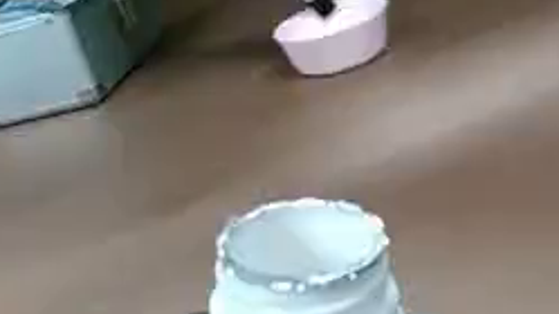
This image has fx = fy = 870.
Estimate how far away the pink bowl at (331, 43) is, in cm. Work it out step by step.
Real span ~ 10.7 cm
Edge pixels: (285, 54), (384, 19)
Apparent span = sqrt((384 - 285)**2 + (54 - 19)**2) = 105 px
Depth = focal length * real span / apparent span = 870 * 10.7 / 105 = 88.7 cm
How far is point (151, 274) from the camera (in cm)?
60.5
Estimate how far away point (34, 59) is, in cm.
100.7
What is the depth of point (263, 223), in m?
0.137
